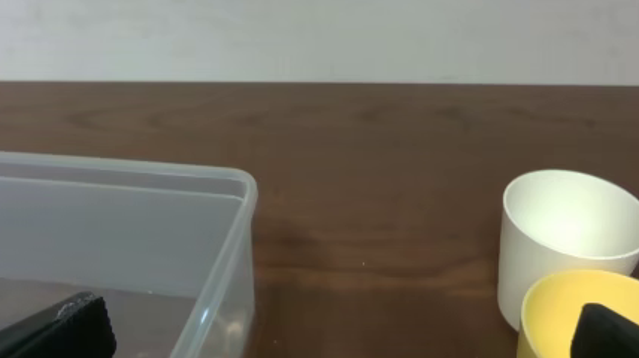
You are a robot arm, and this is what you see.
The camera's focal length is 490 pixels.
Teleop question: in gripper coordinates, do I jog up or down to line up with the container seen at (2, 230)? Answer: Down.
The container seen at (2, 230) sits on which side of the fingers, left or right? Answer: Left.
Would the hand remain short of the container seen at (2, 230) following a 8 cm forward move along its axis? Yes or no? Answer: Yes.
